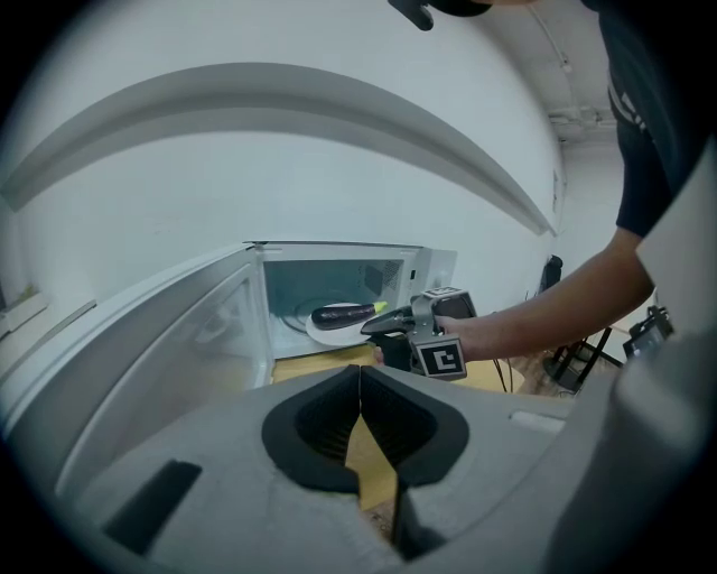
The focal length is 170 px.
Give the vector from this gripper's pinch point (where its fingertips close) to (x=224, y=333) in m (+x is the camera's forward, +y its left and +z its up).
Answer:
(0.035, 0.148, 0.002)

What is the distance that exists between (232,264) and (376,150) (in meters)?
0.679

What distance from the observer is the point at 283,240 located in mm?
250

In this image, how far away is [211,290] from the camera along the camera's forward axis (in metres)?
0.116

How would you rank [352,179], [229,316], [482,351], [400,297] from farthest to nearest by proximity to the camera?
1. [352,179]
2. [400,297]
3. [482,351]
4. [229,316]

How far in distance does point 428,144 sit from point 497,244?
3.127 feet

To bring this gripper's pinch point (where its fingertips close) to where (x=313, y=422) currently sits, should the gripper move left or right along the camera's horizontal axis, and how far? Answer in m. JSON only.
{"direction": "left", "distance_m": 0.029}

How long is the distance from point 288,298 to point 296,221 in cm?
26.2

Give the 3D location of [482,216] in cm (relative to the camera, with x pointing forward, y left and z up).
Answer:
(91.7, -80.2, 44.2)

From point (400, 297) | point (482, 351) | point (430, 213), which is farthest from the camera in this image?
point (430, 213)

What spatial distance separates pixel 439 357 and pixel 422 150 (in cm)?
85.6

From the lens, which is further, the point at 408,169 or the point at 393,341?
the point at 408,169

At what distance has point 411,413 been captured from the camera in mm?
63

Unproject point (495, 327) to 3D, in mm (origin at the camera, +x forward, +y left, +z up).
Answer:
(179, -175, -56)

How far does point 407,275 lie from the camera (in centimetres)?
37.9

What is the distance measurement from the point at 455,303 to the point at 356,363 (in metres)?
0.248

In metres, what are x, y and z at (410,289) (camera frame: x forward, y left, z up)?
(0.397, -0.124, -0.013)

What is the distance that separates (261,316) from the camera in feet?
0.832

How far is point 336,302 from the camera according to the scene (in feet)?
1.758

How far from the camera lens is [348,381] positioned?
0.296 feet

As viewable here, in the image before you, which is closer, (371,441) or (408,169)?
(371,441)

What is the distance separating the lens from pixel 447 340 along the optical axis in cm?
17.5

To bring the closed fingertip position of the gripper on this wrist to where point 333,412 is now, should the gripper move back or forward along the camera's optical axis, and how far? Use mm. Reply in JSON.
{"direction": "back", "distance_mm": 35}

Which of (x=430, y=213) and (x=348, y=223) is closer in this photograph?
(x=348, y=223)

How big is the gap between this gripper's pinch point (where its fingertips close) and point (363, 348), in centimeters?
32.7

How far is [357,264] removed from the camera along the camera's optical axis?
57.8 cm

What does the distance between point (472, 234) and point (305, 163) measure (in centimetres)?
99.2
